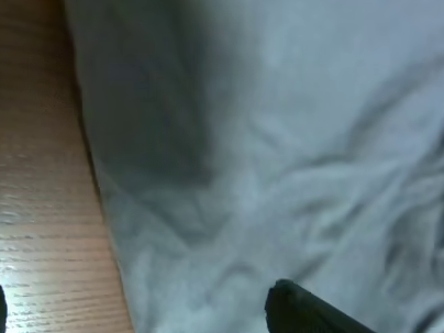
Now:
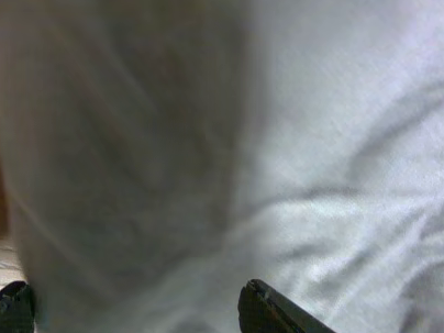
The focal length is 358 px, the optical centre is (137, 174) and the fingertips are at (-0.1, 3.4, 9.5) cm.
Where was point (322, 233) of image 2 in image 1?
[328, 191]
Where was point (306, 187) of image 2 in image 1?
[315, 157]
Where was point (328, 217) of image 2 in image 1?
[332, 178]
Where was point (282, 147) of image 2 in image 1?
[297, 127]
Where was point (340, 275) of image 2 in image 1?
[342, 220]
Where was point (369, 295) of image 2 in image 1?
[364, 233]
